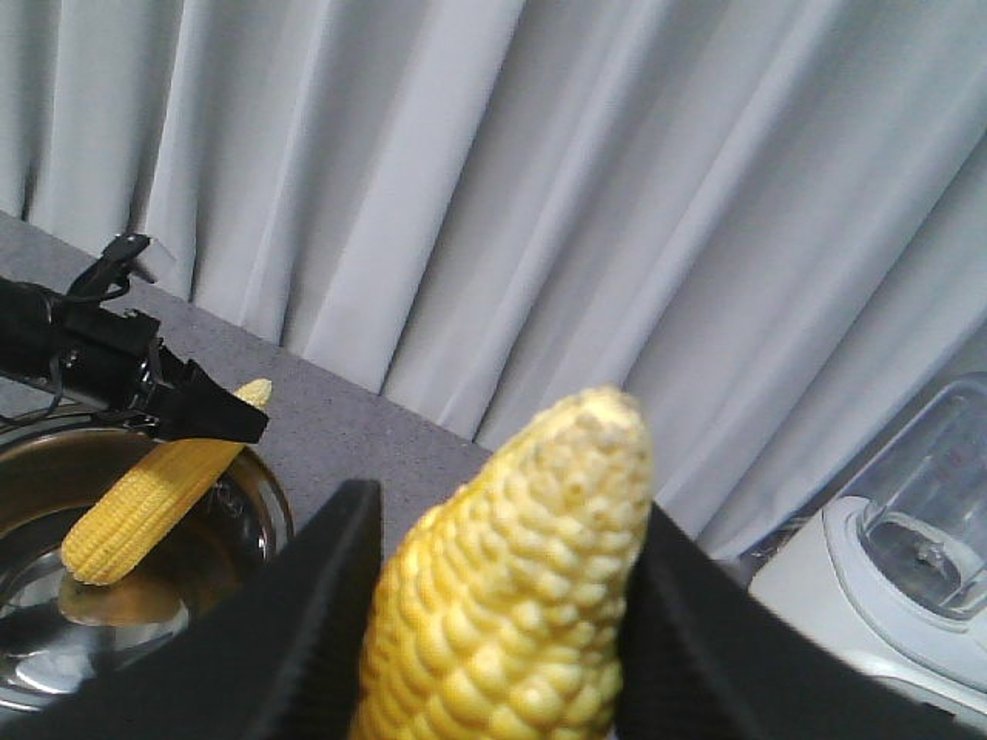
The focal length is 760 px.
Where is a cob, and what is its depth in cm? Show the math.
Position in the image: (173, 477)
Opposite edges: (123, 475), (173, 526)
Apparent size = sqrt((173 - 123)^2 + (526 - 475)^2) = 71 px
Real size ≈ 5.0 cm
Depth = focal length * real size / apparent size = 760 * 5.0 / 71 = 53.5 cm
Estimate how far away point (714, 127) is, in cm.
67.4
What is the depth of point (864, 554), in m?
0.694
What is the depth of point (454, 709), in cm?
8.7
